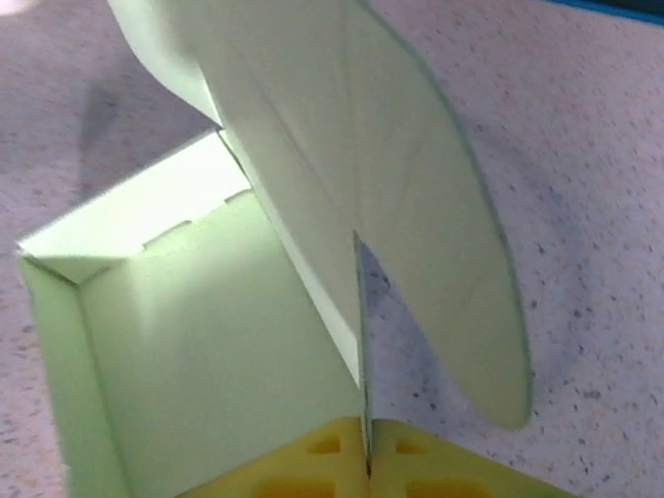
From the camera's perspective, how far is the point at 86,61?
0.362 m

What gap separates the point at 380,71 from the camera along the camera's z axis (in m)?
0.072

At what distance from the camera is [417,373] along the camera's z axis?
23.6 cm

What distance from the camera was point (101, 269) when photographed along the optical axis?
0.260 m

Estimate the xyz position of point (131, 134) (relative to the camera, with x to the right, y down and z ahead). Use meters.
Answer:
(-0.117, -0.067, 0.323)

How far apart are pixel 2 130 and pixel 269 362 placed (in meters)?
0.230

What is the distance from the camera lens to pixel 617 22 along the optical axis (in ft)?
1.201

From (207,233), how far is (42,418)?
10.5 centimetres

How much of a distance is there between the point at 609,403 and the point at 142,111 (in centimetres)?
29.9

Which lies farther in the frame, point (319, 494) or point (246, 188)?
point (246, 188)

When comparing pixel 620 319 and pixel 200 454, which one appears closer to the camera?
pixel 200 454

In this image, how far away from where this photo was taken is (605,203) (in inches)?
11.08

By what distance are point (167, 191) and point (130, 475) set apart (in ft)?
0.392

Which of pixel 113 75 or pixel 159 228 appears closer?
pixel 159 228

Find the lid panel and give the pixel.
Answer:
(285,105)

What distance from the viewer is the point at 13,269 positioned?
0.275m

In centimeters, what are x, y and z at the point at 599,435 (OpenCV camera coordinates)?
(11.1, 7.7, 21.7)

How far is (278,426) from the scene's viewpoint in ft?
0.715

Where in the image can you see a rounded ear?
(450, 297)
